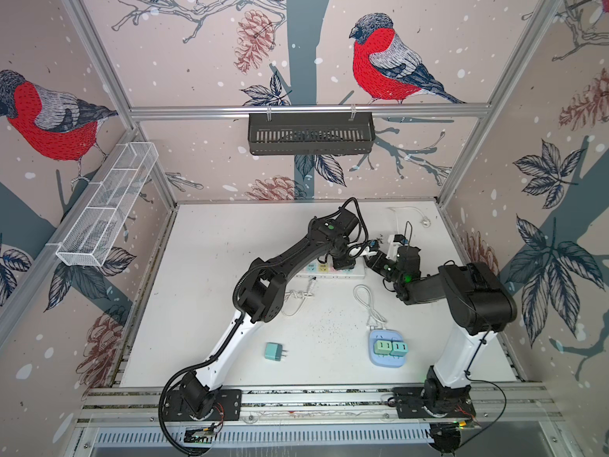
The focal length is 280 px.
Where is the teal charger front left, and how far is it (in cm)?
(273, 351), 81.8 cm
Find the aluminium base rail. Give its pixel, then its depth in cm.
(371, 405), 75.8 cm
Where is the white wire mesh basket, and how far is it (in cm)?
(89, 244), 70.9 cm
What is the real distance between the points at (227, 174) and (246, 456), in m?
0.921
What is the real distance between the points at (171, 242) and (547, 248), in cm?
120.0
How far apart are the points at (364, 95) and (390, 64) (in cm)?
11.2
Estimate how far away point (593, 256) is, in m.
0.617
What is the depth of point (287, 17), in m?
0.781
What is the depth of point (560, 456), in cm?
68.4
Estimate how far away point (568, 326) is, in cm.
68.5
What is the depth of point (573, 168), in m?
0.649
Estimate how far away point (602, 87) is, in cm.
58.7
